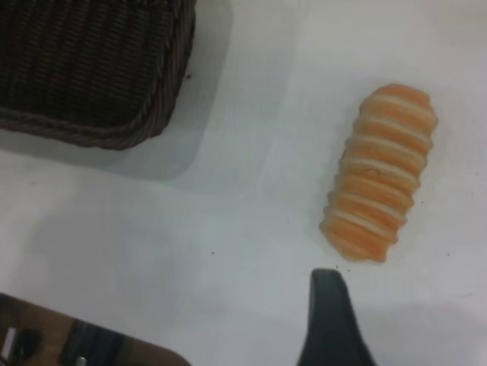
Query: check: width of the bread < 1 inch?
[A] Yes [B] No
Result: [B]
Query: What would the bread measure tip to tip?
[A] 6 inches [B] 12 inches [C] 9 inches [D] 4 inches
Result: [A]
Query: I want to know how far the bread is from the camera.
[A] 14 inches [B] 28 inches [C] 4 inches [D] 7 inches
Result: [A]
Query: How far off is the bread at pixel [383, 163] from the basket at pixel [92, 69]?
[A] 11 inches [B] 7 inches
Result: [A]
